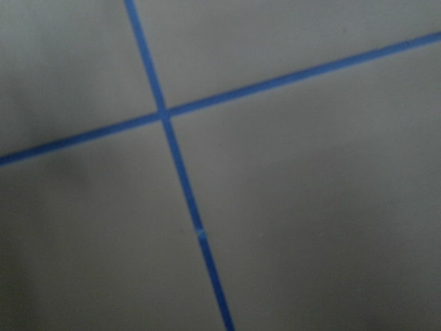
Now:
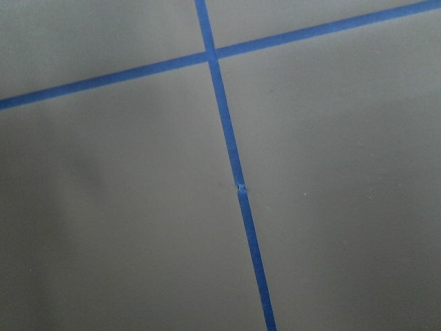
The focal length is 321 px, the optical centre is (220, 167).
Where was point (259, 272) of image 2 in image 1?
[223, 309]
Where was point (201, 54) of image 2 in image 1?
[154, 114]
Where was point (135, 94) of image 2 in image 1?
[95, 154]
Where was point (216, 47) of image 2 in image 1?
[168, 107]
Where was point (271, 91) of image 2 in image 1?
[221, 144]
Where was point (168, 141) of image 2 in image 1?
[129, 195]
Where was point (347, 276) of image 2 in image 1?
[304, 307]
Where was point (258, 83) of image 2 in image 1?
[209, 137]
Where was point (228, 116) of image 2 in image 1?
[183, 169]
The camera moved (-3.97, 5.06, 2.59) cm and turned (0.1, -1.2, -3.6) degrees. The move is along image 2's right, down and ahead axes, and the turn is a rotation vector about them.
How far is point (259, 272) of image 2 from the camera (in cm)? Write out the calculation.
Same point in image 1: (223, 309)
Lens distortion: small
With the camera's turn undone = (223, 309) rotated by (-0.1, 1.2, 3.6) degrees = (221, 310)
Disparity in x = 221 - 259 = -38 px
Pixels from centre = 221 - 220 = 1 px
Depth = (focal length * move right - pixels from centre * move ahead) / disparity = (321 * (-3.97) - 1 * 2.59) / (-38) = (-1274.37 - 2.59) / (-38) = -1276.96 / (-38) = 33.6 cm
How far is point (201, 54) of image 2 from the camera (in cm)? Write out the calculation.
Same point in image 1: (154, 114)
Lens distortion: small
With the camera's turn undone = (154, 114) rotated by (-0.1, 1.2, 3.6) degrees = (164, 111)
Disparity in y = 111 - 54 = 57 px
Pixels from centre = 111 - 167 = -56 px
Depth = (focal length * move down - pixels from centre * move ahead) / disparity = (321 * 5.06 - (-56) * 2.59) / 57 = (1624.26 - (-145.04)) / 57 = 1769.3 / 57 = 31.0 cm
